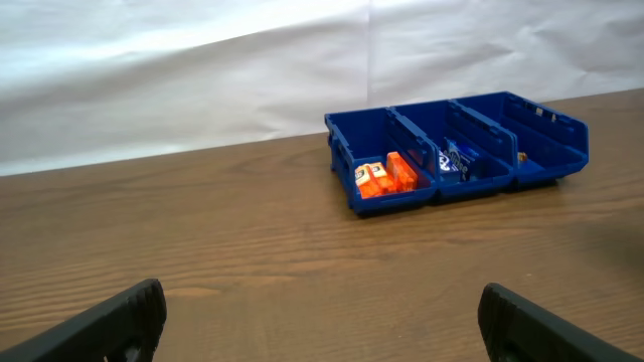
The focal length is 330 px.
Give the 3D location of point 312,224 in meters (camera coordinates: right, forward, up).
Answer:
(-0.003, 0.395, -0.052)

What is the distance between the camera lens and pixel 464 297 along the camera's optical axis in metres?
0.292

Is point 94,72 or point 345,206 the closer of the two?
point 345,206

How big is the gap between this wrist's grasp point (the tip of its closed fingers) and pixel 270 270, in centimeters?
25.1

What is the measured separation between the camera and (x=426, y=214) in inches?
15.59

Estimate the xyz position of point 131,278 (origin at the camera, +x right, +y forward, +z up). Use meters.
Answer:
(-0.193, 0.341, -0.101)

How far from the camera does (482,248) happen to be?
13.43 inches

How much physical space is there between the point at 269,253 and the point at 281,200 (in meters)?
0.102

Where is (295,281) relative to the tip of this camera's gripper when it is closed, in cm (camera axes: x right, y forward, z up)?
(-2.0, 22.7, -6.3)

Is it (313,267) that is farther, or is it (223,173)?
(223,173)

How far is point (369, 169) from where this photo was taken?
0.420 metres

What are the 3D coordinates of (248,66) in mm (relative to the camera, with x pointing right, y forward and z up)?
(-111, 540, 191)

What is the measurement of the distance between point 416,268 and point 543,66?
0.551 metres

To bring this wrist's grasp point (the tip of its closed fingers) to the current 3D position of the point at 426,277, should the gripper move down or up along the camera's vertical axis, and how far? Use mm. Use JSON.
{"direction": "down", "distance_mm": 57}

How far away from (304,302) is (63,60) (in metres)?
0.520

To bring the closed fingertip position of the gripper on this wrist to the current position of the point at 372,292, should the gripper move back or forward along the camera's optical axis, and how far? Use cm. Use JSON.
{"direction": "forward", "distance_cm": 20.8}

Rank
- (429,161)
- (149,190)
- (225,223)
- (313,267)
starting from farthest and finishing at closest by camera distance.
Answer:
(149,190) > (225,223) > (429,161) > (313,267)

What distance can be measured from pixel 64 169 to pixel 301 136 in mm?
425

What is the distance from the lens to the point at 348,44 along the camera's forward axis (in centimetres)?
54.5

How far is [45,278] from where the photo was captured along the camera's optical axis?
1.141 feet

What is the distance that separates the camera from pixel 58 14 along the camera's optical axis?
0.472m

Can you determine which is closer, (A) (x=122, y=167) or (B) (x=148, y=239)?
(B) (x=148, y=239)

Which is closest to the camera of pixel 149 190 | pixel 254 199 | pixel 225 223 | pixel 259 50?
pixel 225 223

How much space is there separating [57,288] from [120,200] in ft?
0.534

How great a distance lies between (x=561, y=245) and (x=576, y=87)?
502 mm

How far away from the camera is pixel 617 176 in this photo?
432 millimetres

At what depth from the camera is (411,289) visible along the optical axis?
30.5cm
